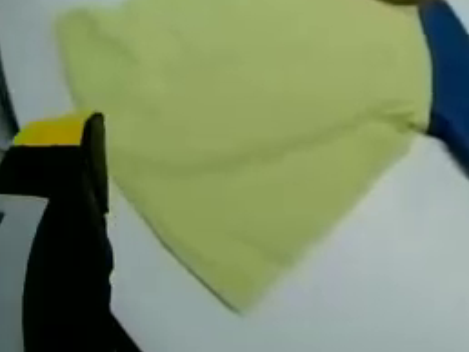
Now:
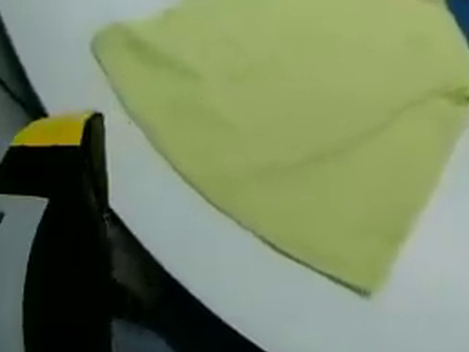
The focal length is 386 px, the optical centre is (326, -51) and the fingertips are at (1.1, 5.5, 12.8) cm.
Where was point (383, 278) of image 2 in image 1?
[259, 298]
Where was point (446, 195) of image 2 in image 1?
[356, 223]
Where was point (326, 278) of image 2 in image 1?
[203, 283]
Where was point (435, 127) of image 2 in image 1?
[367, 153]
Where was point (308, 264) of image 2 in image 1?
[189, 265]
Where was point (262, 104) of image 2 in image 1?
[193, 100]
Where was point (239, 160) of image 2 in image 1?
[156, 152]
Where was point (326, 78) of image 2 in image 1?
[263, 83]
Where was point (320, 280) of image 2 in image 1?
[197, 284]
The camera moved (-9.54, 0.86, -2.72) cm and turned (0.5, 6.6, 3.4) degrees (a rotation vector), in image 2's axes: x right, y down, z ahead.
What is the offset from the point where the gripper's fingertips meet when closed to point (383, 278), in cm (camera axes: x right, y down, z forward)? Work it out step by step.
Same point in image 1: (259, 298)
Lens distortion: too large to triangulate
Estimated depth ~ 20.3 cm
Right of the camera ~ 4.2 cm
Down from the camera ~ 24.2 cm
Offset = (right, down, depth) - fingertips = (4.2, 24.2, 20.3) - (1.1, 5.5, 12.8) = (3.1, 18.7, 7.5) cm
Between the fingers? no
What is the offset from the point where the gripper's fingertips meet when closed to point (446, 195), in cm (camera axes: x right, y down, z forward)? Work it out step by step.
Same point in image 1: (356, 223)
Lens distortion: too large to triangulate
Estimated depth ~ 27.2 cm
Right of the camera ~ 10.4 cm
Down from the camera ~ 21.3 cm
Offset = (right, down, depth) - fingertips = (10.4, 21.3, 27.2) - (1.1, 5.5, 12.8) = (9.3, 15.8, 14.4) cm
Between the fingers? no
